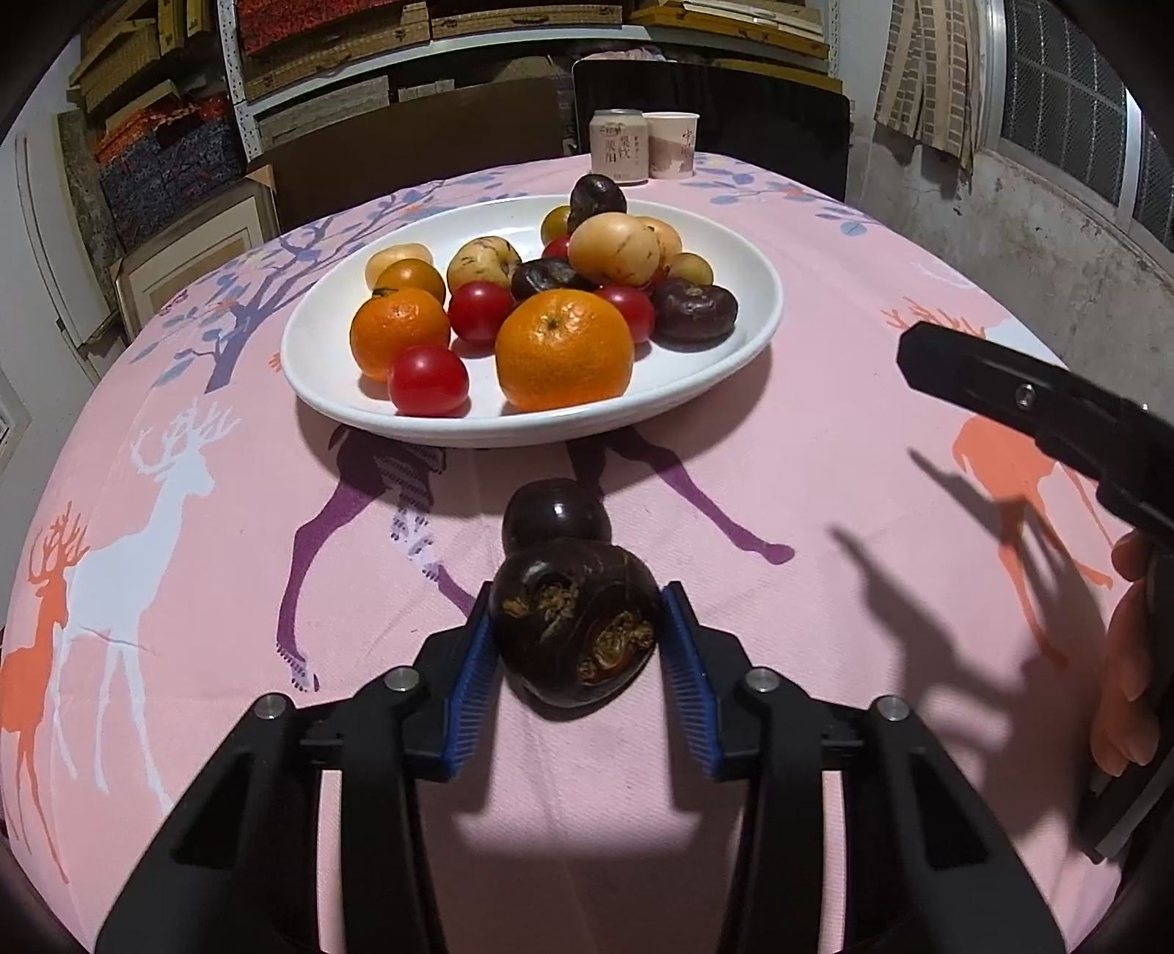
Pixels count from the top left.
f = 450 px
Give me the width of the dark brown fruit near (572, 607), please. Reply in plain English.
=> roughly 1.6 inches
